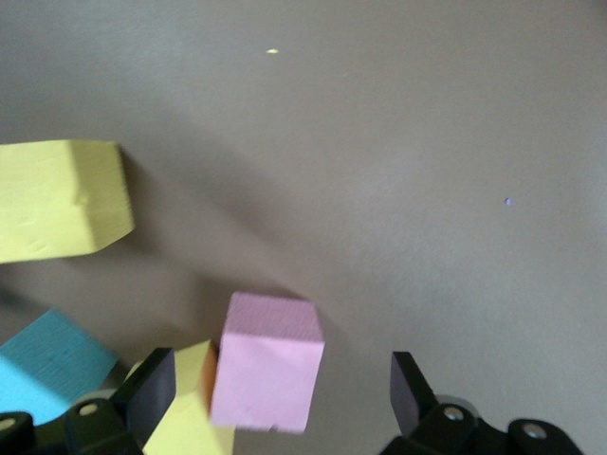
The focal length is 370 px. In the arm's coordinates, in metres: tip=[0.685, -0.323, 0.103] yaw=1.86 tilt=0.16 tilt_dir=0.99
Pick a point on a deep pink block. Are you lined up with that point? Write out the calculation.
Deep pink block: at (272, 343)
Spot straight below the gripper: (277, 287)
Gap right in the picture ≈ -0.004 m
Gap up in the picture ≈ -0.012 m
Picture right, in the arm's axes = (cos(yaw), sin(yaw)) = (cos(1.86), sin(1.86)) = (-0.285, 0.958)
Picture up, in the arm's axes = (-sin(yaw), cos(yaw)) = (-0.958, -0.285)
Move = gap right · picture right + gap up · picture up = -0.004 · (-0.285, 0.958) + (-0.012) · (-0.958, -0.285) = (0.013, 0.000) m
Goal = tip + move = (0.685, -0.323) + (0.013, 0.000) = (0.698, -0.323) m
Distance to move = √(0.013² + 0.000²) = 0.013 m
Lined up (within 0.02 m)? 0.013 < 0.02, so yes
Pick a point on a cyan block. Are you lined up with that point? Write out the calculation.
Cyan block: at (53, 362)
Spot straight below the gripper: (277, 287)
Gap right in the picture ≈ -0.140 m
Gap up in the picture ≈ -0.027 m
Picture right, in the arm's axes = (cos(yaw), sin(yaw)) = (cos(1.86), sin(1.86)) = (-0.285, 0.958)
Picture up, in the arm's axes = (-sin(yaw), cos(yaw)) = (-0.958, -0.285)
Move = gap right · picture right + gap up · picture up = -0.140 · (-0.285, 0.958) + (-0.027) · (-0.958, -0.285) = (0.066, -0.126) m
Goal = tip + move = (0.685, -0.323) + (0.066, -0.126) = (0.751, -0.449) m
Distance to move = √(0.066² + (-0.126)²) = 0.142 m
Lined up (within 0.02 m)? 0.142 ≥ 0.02, so no
